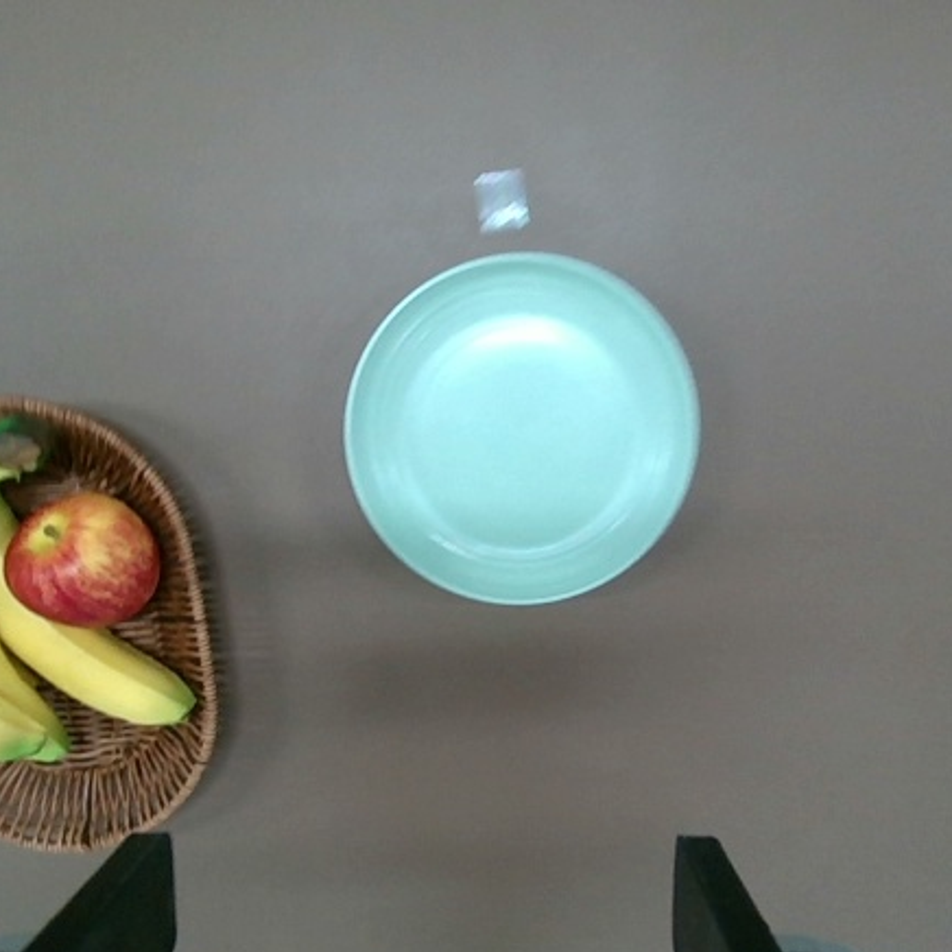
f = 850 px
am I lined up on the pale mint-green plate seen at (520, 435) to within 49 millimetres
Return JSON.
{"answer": false}

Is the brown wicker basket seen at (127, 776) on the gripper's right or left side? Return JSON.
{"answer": "left"}

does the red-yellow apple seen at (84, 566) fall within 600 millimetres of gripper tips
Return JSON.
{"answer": true}

